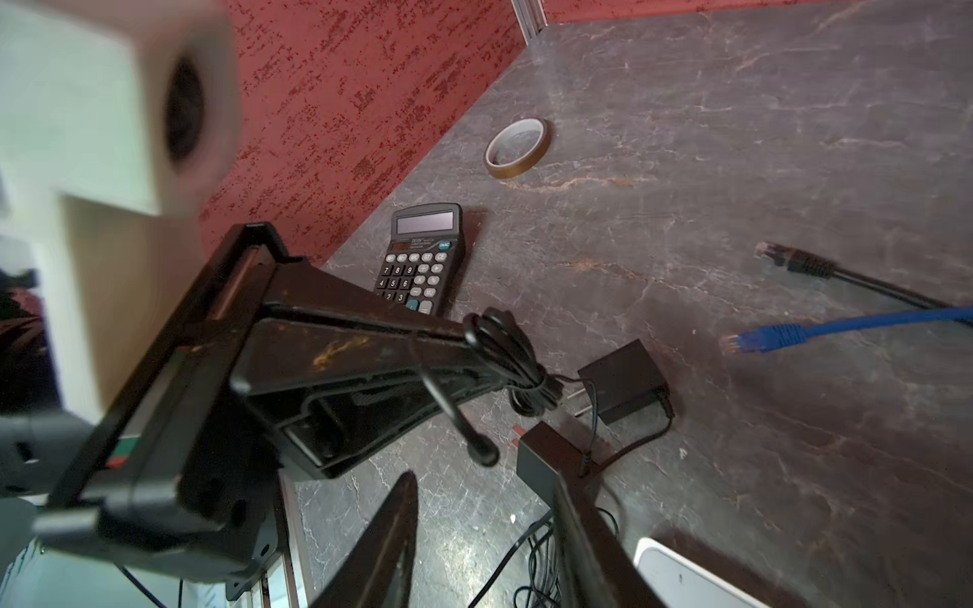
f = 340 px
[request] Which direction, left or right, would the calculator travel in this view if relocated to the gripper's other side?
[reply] Right
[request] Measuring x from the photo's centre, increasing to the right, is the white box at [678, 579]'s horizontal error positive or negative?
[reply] Positive
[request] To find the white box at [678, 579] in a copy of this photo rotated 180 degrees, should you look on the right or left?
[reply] Left
